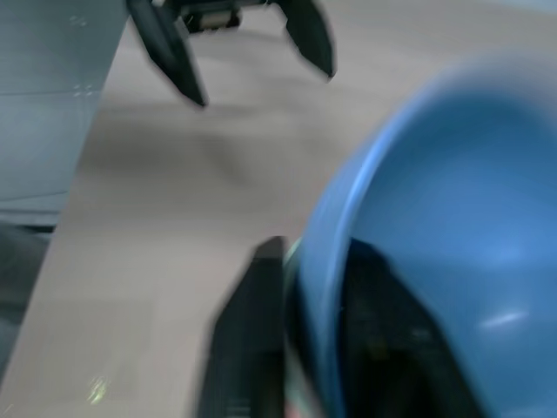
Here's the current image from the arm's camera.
Q1. Estimate how far from the lens the point at (x=322, y=347) is. Use inches. Tell me briefly.
A1. Looks like 2.5 inches.

Q2. Estimate how far from the lens the point at (x=345, y=300) is. Use inches. Tell me briefly.
A2. Looks like 2.5 inches.

Q3. Estimate how far from the lens the point at (x=315, y=354) is. Use inches. Tell me briefly.
A3. Looks like 2.5 inches.

